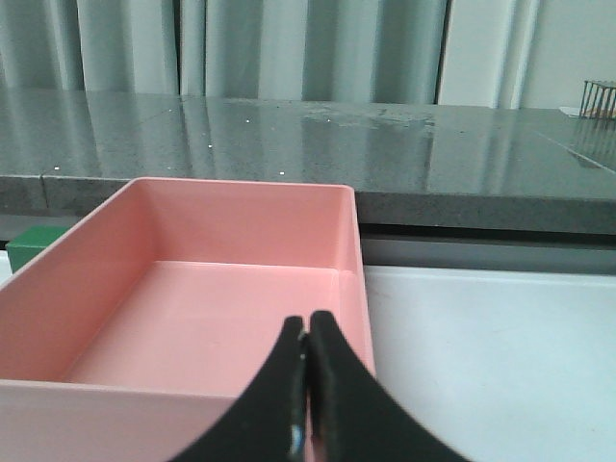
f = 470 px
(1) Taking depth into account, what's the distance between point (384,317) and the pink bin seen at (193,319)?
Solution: The straight-line distance between point (384,317) and the pink bin seen at (193,319) is 18.3 centimetres.
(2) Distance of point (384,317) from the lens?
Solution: The image puts point (384,317) at a depth of 46.6 centimetres.
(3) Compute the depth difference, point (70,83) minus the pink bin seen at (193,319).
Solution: Seen from the camera, point (70,83) lies further off than the pink bin seen at (193,319) by about 70.2 centimetres.
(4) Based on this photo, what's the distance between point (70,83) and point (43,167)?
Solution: The distance from point (70,83) to point (43,167) is 69.2 centimetres.
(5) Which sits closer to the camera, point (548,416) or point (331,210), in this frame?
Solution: Between point (548,416) and point (331,210), the one that comes first in depth is point (548,416).
